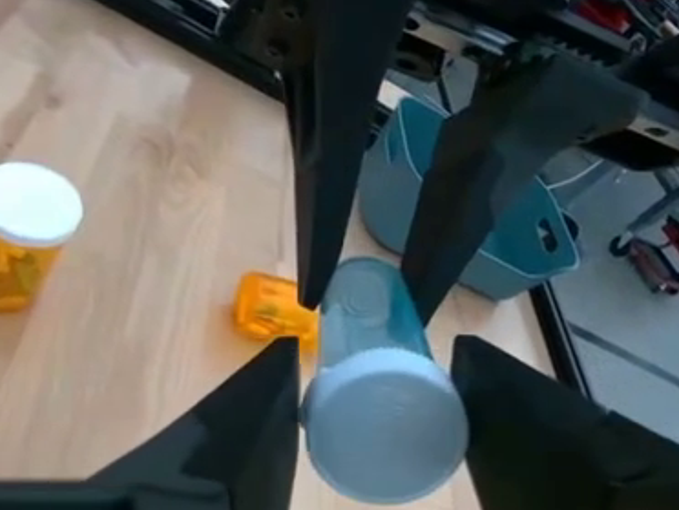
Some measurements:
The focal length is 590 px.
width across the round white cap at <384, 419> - 1.0 inches.
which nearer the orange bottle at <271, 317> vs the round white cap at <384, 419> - The round white cap.
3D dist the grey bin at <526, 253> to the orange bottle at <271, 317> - 12.8 inches.
